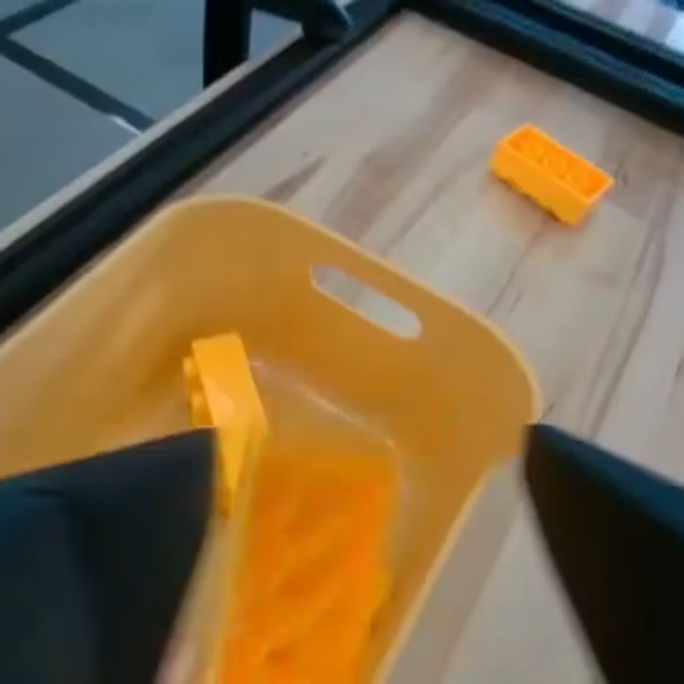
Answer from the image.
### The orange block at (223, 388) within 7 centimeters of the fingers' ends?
nope

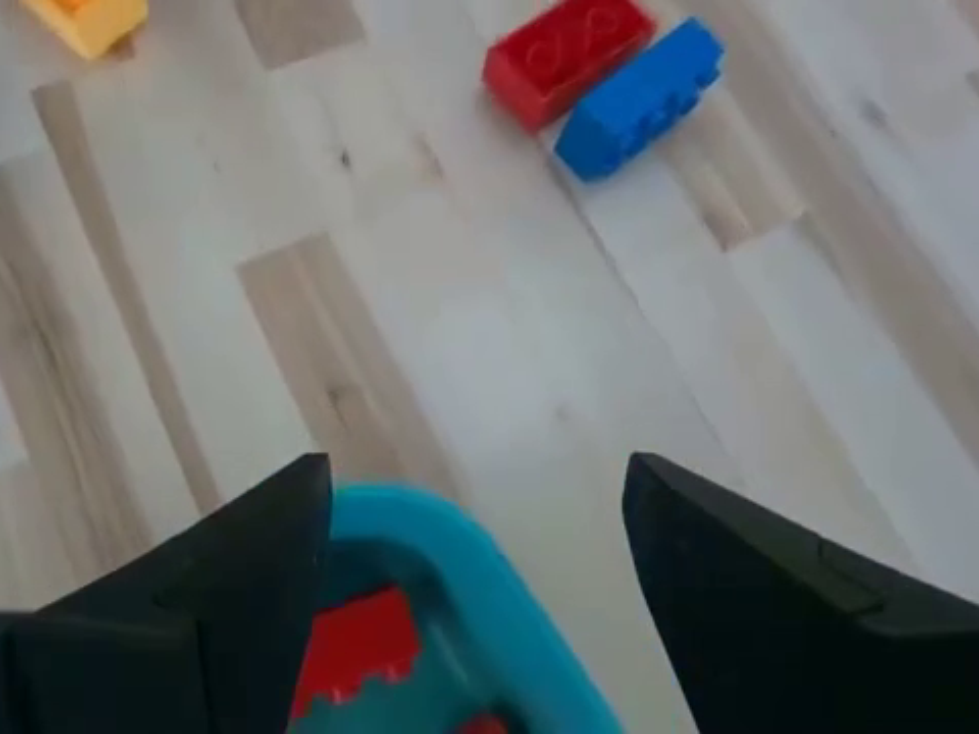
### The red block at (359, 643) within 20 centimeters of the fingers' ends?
yep

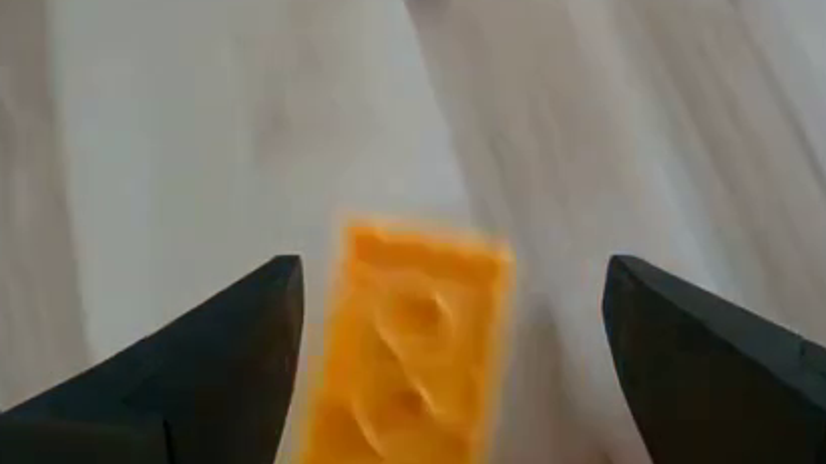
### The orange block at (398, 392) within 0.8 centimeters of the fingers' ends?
nope

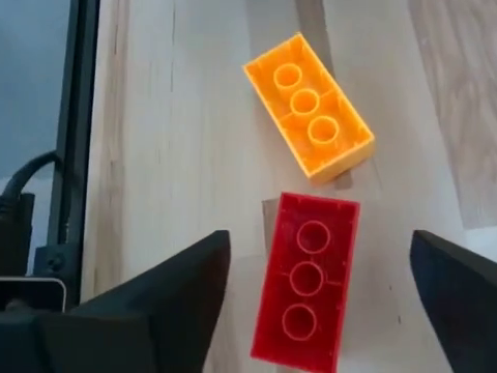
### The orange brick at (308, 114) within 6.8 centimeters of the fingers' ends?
yep

